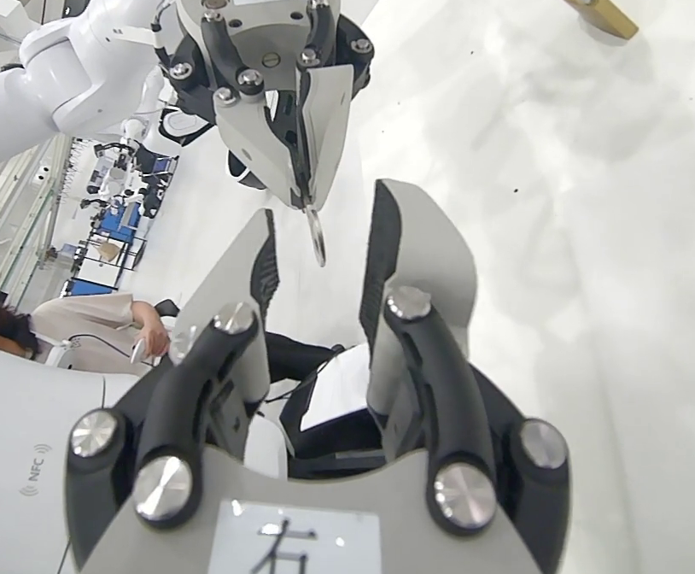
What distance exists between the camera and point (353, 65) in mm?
167

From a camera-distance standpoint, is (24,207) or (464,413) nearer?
(464,413)

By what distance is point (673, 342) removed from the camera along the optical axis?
174 mm

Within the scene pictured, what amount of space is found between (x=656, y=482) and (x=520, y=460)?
0.453 ft

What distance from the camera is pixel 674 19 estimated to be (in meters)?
0.19

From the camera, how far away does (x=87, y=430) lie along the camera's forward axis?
73 mm

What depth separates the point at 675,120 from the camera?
18.3 cm

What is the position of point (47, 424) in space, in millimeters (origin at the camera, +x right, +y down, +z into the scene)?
(-262, 125, 346)

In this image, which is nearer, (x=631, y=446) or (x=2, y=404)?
(x=631, y=446)

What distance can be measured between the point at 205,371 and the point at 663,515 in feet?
0.59

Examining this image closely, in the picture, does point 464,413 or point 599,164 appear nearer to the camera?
point 464,413

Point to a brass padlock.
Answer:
[586,1]

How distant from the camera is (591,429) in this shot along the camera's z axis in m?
0.20

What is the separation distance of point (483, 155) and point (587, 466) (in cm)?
18.7

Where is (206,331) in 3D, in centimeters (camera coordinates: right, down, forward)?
(-2.9, 1.0, 8.7)

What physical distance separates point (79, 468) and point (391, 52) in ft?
1.54

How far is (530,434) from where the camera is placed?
77mm

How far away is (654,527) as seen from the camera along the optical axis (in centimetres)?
16.9
